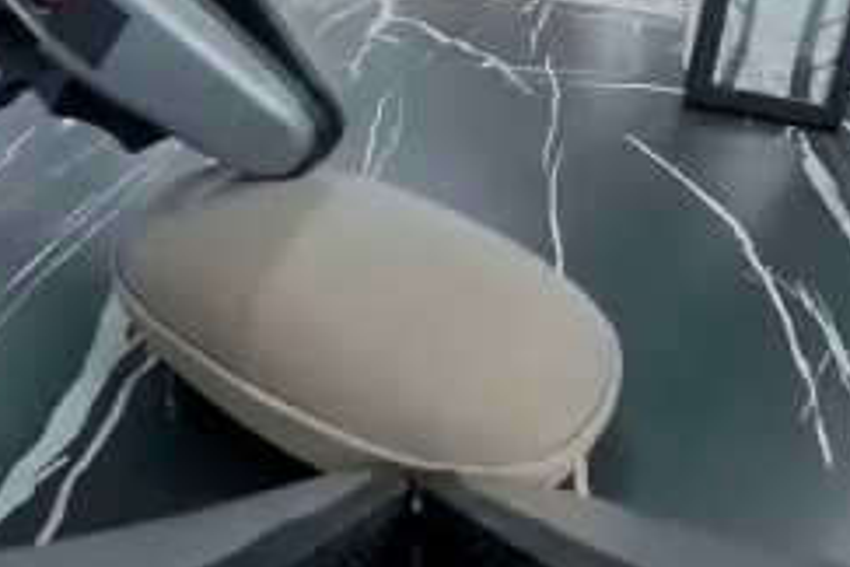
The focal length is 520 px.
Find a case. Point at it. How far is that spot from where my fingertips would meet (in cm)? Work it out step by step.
Where the fingertips would meet: pixel (392, 469), depth ≈ 10.7 cm
Case: pixel (358, 327), depth ≈ 12.6 cm
Forward = object depth - fingertip depth = 12.6 - 10.7 = 1.9 cm
Right of the fingertips ≈ -0.9 cm
Down from the fingertips ≈ -2.7 cm
Straight-line distance = √(forward² + right² + down²) = √(1.9² + (-0.9)² + (-2.7)²) = 3.4 cm
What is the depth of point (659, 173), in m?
0.262
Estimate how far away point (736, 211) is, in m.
0.235
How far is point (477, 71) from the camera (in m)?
0.372
